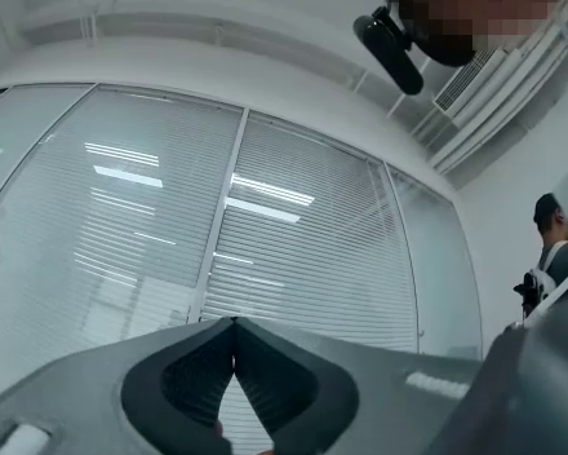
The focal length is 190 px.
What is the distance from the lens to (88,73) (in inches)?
30.59

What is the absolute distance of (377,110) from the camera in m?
2.115

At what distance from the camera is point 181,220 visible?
66.8 centimetres

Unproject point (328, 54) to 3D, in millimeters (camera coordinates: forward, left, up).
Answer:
(1738, -577, 1852)

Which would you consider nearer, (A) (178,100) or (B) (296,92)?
(A) (178,100)

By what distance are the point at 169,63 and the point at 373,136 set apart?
188.0cm

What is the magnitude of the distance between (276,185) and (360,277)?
0.596m

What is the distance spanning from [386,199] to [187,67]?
181.3 cm

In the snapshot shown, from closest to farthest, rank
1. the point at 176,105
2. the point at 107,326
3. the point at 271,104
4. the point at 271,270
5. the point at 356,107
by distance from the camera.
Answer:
the point at 107,326
the point at 271,270
the point at 176,105
the point at 271,104
the point at 356,107

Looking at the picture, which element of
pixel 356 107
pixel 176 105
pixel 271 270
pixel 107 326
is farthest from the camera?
pixel 356 107

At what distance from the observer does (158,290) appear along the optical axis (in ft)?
1.754

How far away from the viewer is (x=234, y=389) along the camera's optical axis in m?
0.510

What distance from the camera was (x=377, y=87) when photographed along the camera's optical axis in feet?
6.643

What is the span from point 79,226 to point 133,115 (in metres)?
0.715

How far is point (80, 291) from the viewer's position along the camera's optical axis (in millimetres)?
404

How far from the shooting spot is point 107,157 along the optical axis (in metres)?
0.628

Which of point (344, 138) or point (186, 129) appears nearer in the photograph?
point (186, 129)

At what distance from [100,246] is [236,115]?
104.5 centimetres

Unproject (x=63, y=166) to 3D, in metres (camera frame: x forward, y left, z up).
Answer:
(0.508, 0.973, 0.286)

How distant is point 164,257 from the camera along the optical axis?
23.08 inches

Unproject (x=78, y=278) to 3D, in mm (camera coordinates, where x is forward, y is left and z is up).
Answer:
(414, 672, -181)

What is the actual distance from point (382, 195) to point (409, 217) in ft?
0.892

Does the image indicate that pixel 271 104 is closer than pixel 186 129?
No
